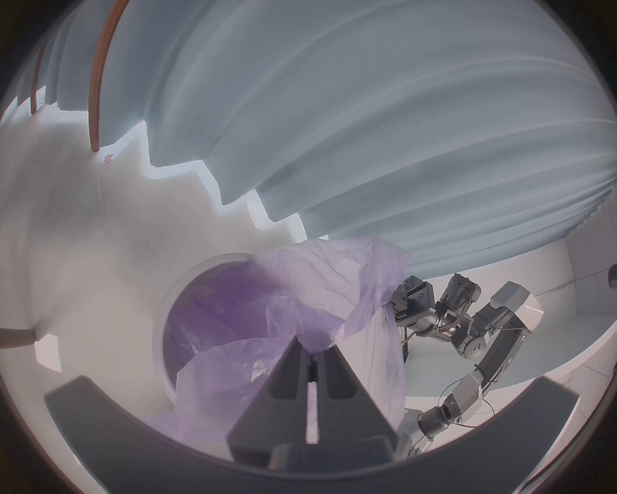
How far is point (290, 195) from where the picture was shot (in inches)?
18.64

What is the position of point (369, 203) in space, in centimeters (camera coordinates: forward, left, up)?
(52.3, -19.9, 14.6)

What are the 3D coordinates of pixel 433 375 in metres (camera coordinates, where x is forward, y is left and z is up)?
(1.023, -1.103, -1.131)

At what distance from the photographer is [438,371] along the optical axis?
1059 mm

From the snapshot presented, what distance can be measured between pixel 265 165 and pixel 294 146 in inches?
3.01

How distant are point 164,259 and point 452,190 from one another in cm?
79.2

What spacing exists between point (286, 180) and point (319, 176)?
0.104 metres

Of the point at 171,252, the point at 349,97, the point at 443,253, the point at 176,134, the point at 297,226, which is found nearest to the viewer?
the point at 349,97

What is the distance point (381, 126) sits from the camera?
0.295m

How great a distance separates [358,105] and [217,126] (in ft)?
1.012

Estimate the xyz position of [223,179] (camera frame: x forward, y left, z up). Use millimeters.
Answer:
(384, 220, 177)

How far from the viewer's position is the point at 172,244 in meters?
0.326

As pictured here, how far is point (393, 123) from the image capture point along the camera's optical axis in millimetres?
280

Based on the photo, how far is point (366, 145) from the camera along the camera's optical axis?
1.079 ft

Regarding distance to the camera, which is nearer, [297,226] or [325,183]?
[325,183]

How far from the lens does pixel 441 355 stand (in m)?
1.328

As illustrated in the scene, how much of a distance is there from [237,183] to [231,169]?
0.126 ft

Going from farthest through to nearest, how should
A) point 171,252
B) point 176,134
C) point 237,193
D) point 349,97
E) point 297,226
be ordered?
point 297,226 > point 237,193 > point 171,252 > point 176,134 > point 349,97

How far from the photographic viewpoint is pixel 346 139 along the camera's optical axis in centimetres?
34.1

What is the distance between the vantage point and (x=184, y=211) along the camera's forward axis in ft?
1.199

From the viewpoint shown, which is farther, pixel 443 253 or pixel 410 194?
pixel 443 253

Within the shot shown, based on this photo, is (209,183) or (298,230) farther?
(298,230)

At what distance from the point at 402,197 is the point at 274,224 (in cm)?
45.6
